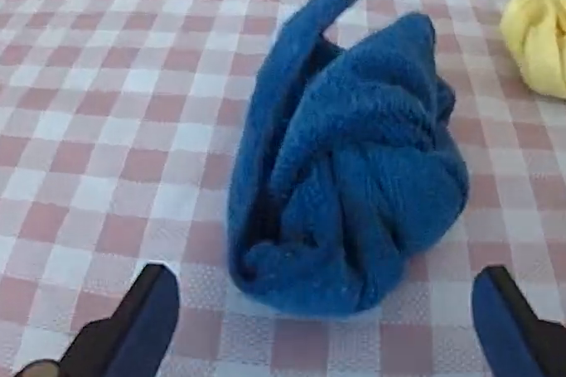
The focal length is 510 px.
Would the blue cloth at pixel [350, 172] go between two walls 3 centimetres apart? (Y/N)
N
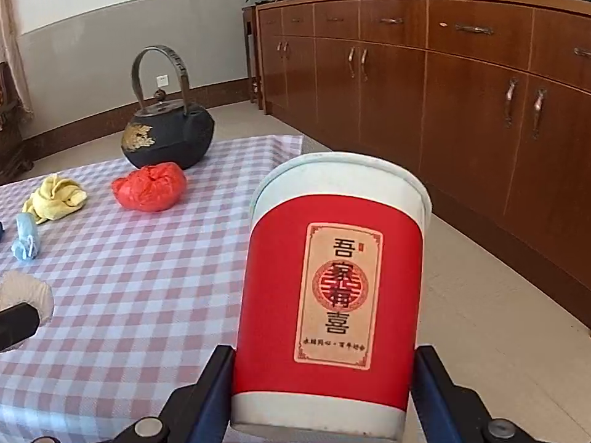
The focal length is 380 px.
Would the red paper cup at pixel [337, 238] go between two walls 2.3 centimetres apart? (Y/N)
N
